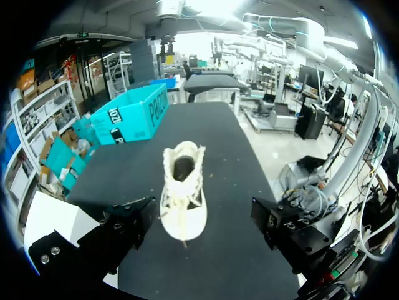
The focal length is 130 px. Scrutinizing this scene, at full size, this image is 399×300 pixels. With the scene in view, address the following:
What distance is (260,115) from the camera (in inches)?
86.73

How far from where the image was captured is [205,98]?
139.9cm

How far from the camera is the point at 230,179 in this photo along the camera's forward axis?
0.343 meters

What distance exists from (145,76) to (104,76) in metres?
1.773

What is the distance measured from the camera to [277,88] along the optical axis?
175.4 cm

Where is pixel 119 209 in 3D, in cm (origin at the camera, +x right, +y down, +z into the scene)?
(-5.6, 3.7, 6.9)

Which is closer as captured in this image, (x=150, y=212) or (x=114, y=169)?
(x=150, y=212)

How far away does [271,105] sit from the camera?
2.046m

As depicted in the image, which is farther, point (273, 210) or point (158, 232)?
point (158, 232)

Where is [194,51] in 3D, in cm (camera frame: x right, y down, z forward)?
(-27.9, -321.9, 325.1)

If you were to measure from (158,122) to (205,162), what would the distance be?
1.123ft

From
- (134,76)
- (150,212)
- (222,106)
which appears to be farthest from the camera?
(134,76)

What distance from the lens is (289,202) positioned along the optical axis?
0.852m

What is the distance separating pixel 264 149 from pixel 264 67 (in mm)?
2689

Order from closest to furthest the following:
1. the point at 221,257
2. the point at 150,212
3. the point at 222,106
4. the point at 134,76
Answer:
the point at 150,212 → the point at 221,257 → the point at 222,106 → the point at 134,76

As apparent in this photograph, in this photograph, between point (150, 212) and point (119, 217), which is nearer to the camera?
point (119, 217)

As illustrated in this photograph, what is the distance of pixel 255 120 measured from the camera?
2049 millimetres

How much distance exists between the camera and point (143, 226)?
7.9 centimetres

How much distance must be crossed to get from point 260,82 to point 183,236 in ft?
13.537

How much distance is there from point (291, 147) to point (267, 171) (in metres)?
0.739

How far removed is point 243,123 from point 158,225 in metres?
2.121

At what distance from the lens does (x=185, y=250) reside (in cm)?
20.5

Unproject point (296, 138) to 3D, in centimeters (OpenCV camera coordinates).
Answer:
(156.1, -25.5, 179.7)
